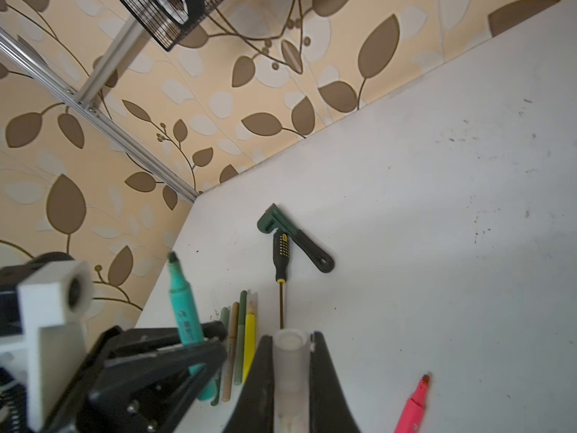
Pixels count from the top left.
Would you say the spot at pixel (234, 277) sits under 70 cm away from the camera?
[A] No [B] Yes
B
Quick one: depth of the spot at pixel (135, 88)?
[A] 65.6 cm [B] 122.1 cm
A
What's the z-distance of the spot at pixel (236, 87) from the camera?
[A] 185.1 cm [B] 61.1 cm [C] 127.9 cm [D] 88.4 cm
B
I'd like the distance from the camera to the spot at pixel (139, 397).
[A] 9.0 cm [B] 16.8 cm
B
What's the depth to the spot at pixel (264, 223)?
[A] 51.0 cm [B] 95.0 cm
A
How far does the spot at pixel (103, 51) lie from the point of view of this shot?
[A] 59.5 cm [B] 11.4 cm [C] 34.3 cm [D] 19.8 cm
A
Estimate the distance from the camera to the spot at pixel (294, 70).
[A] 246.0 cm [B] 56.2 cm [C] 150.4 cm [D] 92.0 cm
B
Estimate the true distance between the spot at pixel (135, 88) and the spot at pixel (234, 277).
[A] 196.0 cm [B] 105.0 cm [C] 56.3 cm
C
